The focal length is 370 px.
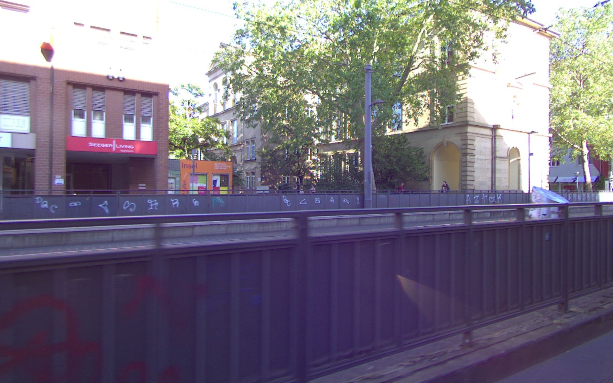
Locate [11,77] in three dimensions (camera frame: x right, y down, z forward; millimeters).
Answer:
(-14085, -5194, 16856)

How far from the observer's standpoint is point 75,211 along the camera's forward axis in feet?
34.3

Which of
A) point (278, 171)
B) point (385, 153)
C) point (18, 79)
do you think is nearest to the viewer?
point (18, 79)

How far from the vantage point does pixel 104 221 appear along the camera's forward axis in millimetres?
10407

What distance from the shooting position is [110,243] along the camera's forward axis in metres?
8.61

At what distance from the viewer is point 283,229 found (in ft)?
38.0

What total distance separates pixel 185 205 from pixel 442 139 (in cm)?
2506

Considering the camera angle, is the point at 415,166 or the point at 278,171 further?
the point at 278,171

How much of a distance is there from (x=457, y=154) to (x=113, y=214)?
87.7 feet

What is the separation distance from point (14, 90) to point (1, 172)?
15.9 feet

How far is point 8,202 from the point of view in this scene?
31.5 ft

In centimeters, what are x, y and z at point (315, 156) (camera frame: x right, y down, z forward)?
(96, -362, 3932)

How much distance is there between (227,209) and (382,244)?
619 cm

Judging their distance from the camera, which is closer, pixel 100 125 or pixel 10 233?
pixel 10 233

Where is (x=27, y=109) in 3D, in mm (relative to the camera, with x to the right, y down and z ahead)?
(-13492, -3803, 17187)

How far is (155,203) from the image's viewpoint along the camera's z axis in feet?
38.4

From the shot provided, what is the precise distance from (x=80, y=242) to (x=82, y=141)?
12.1 metres

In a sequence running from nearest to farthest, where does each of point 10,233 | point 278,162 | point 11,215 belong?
1. point 10,233
2. point 11,215
3. point 278,162

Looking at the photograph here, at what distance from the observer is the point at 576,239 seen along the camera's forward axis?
369 cm

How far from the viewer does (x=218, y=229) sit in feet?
34.5

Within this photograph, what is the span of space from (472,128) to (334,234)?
24353 mm

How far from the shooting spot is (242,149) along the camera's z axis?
145 ft

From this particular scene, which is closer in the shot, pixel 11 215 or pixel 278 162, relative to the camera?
pixel 11 215
